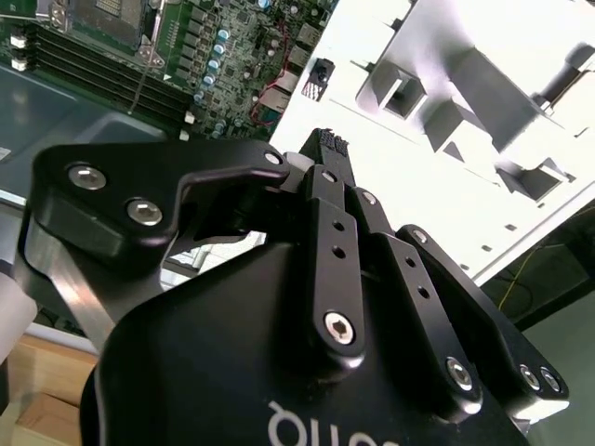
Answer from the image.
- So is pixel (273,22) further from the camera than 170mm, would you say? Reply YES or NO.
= YES
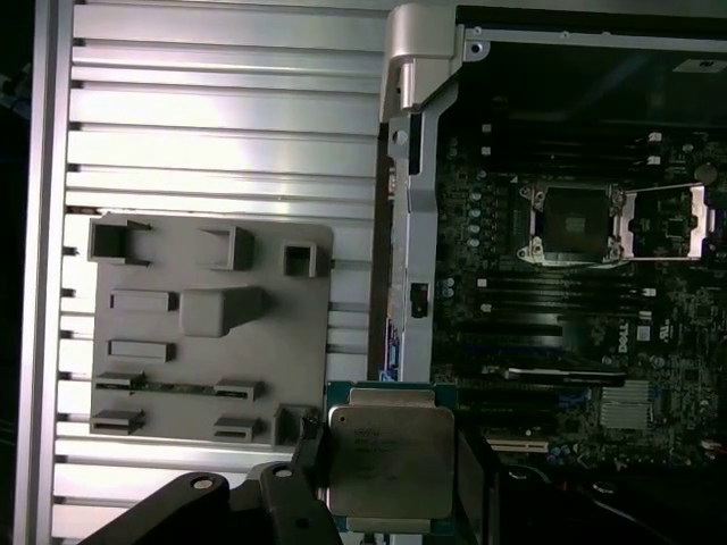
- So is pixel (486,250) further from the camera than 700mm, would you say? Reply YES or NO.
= NO
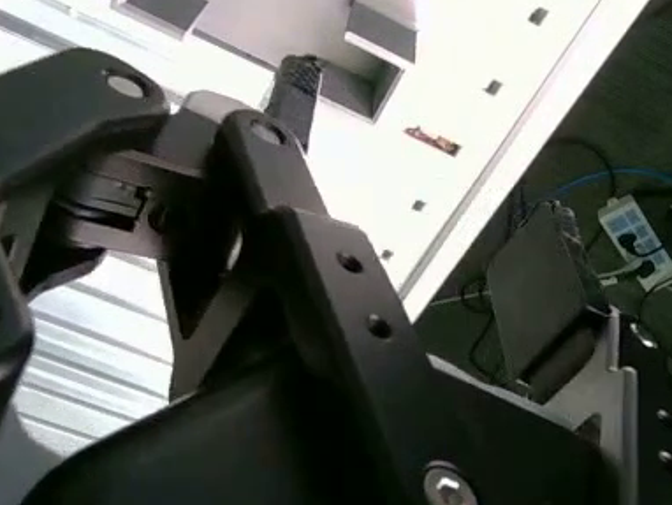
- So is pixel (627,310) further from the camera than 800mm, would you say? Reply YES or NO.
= YES
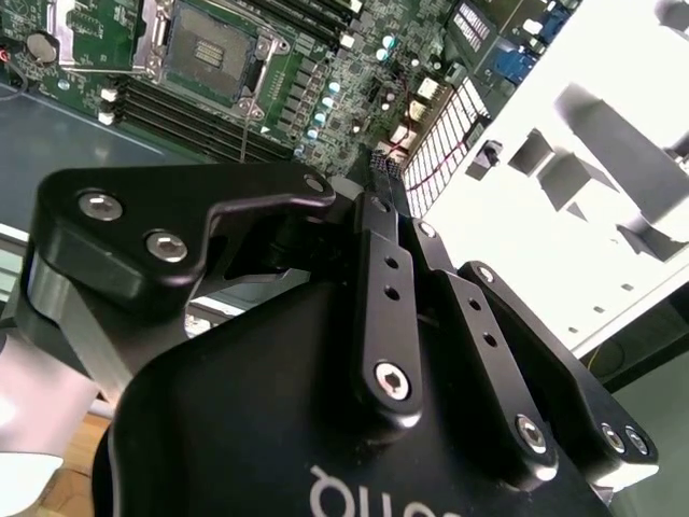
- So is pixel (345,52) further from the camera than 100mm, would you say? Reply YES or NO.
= YES
